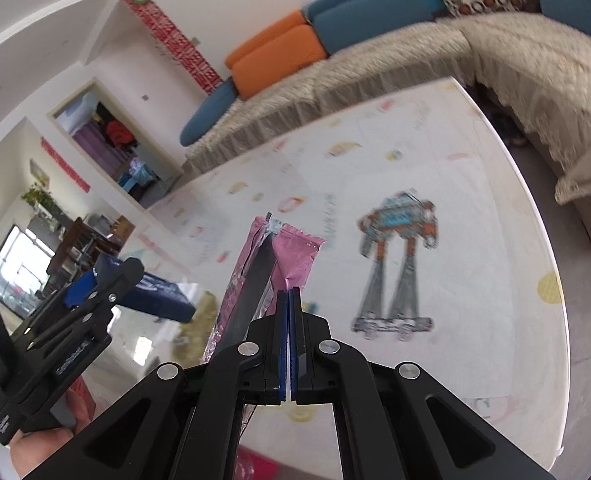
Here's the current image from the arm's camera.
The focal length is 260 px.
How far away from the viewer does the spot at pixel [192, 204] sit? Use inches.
It's 29.3 inches away.
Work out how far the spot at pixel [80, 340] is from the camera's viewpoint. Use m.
Roughly 0.092 meters from the viewpoint.
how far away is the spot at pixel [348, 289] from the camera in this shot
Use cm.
About 27.8 centimeters from the camera.
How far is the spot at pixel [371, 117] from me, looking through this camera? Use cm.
Maybe 48.1 centimeters.
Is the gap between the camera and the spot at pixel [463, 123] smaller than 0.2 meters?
No
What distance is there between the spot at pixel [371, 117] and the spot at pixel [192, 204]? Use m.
The distance is about 0.564 meters.
